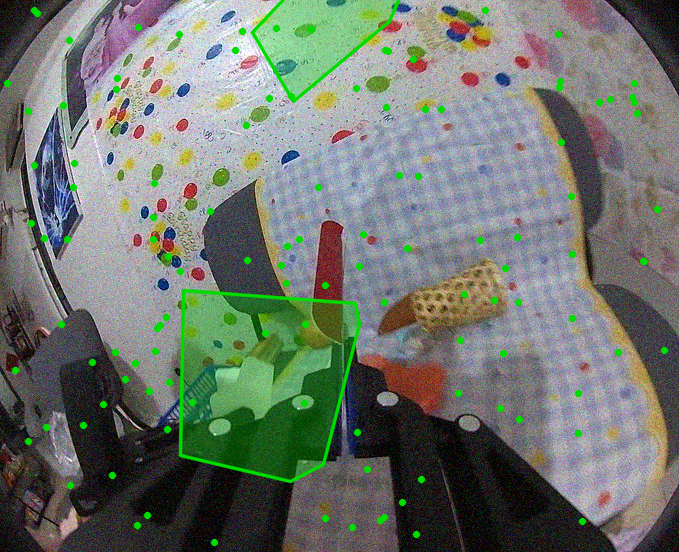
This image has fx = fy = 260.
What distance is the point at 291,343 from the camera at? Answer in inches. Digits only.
29.7
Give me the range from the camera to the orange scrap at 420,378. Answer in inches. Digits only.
11.2
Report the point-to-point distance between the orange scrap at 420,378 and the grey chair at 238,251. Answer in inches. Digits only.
17.5
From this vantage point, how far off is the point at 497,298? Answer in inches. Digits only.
12.7
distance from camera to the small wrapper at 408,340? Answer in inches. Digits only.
16.3
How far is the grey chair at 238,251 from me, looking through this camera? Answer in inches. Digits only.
21.1
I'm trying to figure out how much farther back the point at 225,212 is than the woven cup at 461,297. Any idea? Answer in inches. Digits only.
7.8
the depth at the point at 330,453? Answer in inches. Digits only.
2.5
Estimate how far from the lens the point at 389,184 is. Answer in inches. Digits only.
15.4
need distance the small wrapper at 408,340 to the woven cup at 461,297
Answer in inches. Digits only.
4.7
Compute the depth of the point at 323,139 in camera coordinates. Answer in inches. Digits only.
19.9
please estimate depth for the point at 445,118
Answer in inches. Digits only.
13.4
